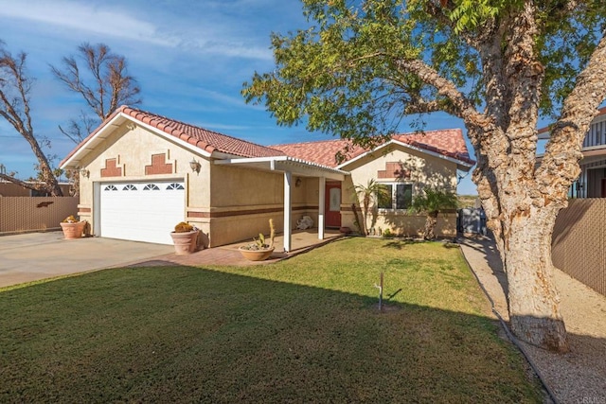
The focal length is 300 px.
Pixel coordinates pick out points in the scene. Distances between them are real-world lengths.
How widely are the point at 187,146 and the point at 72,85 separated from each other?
2078cm

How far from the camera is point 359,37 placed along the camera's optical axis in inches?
261

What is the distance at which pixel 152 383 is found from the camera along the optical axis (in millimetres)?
3064

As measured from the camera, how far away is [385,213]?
14352 mm

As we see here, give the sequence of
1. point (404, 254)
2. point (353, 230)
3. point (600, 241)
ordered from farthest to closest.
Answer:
point (353, 230)
point (404, 254)
point (600, 241)

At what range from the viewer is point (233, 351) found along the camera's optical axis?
3.72 meters

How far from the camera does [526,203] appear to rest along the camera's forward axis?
167 inches

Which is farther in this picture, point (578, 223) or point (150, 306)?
point (578, 223)

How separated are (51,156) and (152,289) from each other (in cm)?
2275

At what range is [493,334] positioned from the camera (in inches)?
170

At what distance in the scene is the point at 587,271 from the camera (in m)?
6.67

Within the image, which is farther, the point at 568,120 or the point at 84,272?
the point at 84,272

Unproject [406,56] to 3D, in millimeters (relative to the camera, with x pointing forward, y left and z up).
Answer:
(6086, -2136, 3003)

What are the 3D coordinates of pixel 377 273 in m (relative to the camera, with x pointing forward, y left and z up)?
(7.58, -1.91, -1.85)

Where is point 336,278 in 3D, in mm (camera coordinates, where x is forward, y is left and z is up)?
(7102, -808, -1843)

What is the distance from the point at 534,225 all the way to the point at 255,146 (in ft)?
45.3

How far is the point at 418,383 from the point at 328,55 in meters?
6.19

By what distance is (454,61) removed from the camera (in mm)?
8547

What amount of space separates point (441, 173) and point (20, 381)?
14.1 meters

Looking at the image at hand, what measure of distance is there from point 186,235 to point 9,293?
425cm

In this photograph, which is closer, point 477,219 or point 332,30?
point 332,30

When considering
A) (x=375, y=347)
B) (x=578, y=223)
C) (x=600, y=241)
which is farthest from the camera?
(x=578, y=223)

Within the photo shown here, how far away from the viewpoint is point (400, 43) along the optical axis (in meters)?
6.26
